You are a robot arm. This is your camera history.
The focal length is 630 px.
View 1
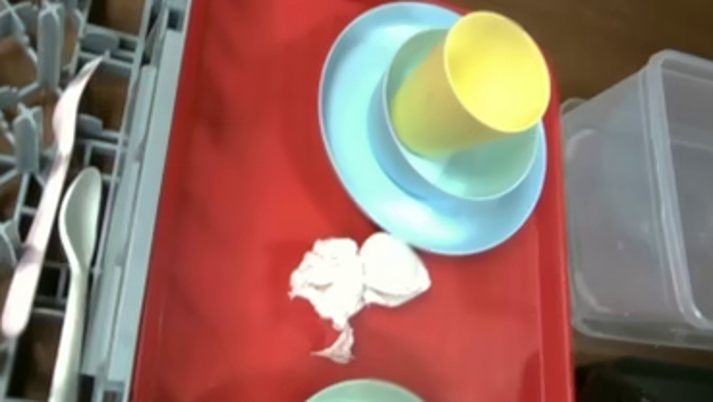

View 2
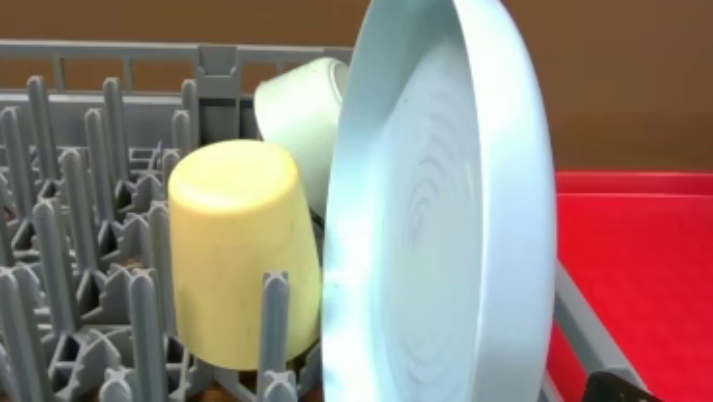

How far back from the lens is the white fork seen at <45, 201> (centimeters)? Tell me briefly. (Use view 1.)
31.7 centimetres, roughly.
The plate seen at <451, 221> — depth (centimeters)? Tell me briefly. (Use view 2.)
Roughly 22.4 centimetres.
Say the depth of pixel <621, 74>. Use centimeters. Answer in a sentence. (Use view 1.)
Its depth is about 57.4 centimetres.
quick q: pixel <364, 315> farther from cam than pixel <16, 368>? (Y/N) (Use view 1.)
Y
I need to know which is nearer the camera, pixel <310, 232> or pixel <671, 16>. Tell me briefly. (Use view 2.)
Closer: pixel <310, 232>
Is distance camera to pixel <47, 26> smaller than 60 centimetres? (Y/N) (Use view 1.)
Y
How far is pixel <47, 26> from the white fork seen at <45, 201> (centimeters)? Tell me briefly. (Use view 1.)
approx 9.3 centimetres
